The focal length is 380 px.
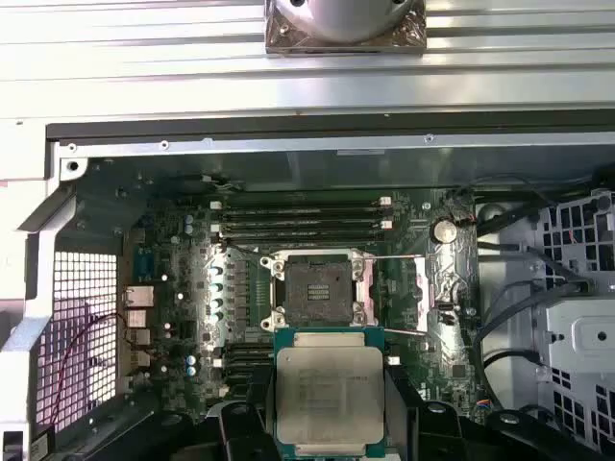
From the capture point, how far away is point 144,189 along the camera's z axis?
29.6 centimetres

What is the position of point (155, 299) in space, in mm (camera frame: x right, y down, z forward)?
(-126, 54, 319)

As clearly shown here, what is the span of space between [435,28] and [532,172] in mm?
185

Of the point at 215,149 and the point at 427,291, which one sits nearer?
the point at 215,149

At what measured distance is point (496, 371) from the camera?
342mm

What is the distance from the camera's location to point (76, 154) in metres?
0.20

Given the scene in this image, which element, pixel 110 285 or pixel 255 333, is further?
pixel 255 333

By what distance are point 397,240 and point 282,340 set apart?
21.0 cm

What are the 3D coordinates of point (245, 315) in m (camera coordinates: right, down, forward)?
(-0.052, 0.071, 0.335)

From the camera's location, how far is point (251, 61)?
38.0 cm

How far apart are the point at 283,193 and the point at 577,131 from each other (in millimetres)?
220

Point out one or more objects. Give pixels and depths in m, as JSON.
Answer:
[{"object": "cpu cover", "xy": [422, 296], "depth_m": 0.336}]

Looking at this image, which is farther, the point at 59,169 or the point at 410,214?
the point at 410,214

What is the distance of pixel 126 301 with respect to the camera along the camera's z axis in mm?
312

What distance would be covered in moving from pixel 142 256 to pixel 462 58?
0.36 metres

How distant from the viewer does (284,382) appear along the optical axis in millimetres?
154

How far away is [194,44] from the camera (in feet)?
1.25

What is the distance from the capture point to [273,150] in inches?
7.78
